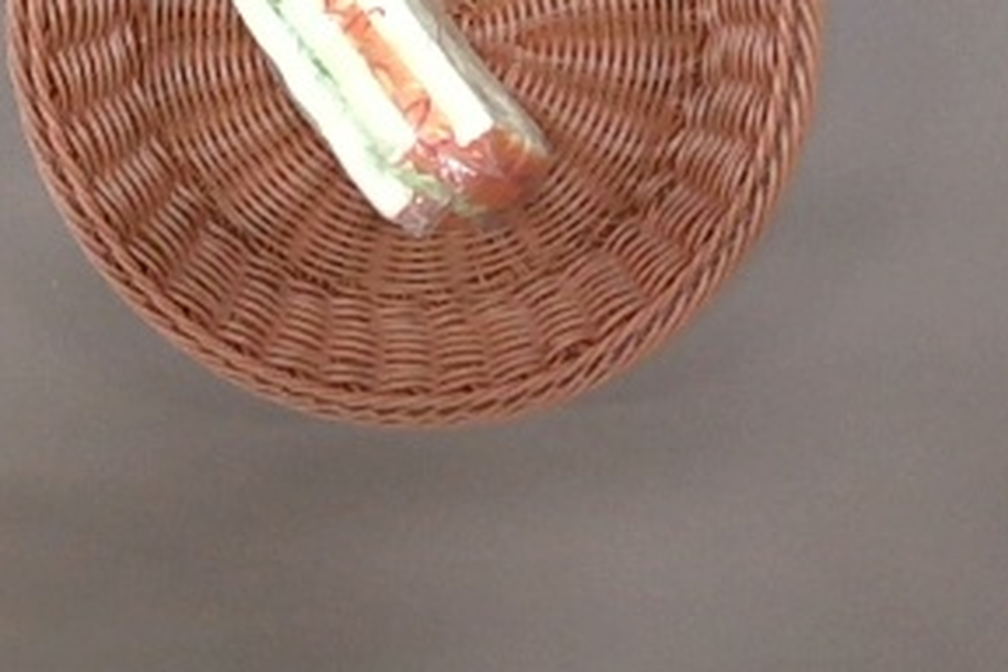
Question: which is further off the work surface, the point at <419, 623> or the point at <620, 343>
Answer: The point at <620, 343>.

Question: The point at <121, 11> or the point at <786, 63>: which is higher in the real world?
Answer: The point at <786, 63>.

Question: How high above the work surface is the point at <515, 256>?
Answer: 1.5 centimetres.

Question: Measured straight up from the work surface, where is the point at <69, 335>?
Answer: 0.0 centimetres.

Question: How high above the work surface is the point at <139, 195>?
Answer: 3.2 centimetres.

